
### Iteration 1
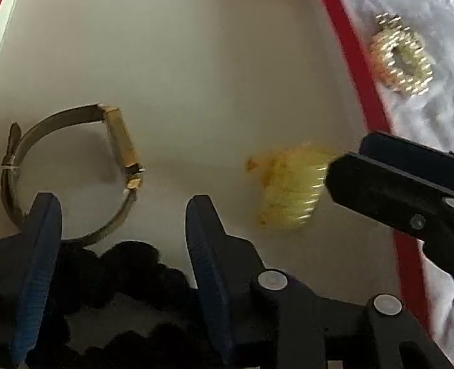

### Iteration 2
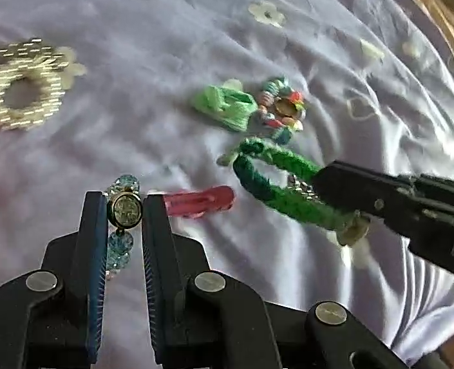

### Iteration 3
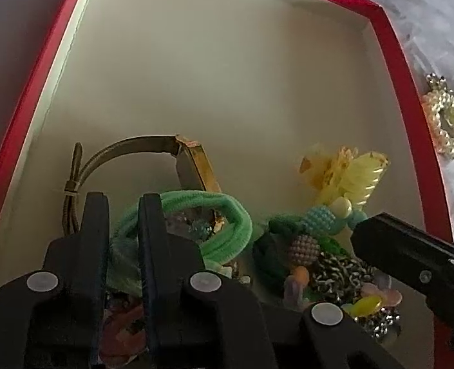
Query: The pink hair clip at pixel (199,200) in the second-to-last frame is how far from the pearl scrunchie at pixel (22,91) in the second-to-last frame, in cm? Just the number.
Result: 14.3
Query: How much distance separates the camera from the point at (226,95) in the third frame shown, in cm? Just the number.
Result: 20.0
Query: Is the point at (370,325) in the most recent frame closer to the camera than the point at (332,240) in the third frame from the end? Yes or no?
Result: Yes
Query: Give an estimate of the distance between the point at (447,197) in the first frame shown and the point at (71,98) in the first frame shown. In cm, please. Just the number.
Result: 16.5
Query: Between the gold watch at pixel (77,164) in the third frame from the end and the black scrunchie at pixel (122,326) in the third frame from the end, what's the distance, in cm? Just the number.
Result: 7.4
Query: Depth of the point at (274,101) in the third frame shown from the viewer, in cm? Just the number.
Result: 21.2
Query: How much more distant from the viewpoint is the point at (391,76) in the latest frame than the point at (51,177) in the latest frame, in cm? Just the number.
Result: 10.5
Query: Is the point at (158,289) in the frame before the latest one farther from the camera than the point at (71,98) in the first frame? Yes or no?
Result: No
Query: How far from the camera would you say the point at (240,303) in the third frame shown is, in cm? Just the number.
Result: 7.7
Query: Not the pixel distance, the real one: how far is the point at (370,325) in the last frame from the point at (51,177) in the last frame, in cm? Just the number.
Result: 14.5
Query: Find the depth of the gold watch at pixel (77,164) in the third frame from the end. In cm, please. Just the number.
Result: 16.4
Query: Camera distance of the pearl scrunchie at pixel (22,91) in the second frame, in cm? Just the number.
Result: 24.3
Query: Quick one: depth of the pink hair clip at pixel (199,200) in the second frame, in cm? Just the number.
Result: 25.6
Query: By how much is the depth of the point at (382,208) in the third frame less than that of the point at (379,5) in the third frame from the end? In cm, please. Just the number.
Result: 8.8
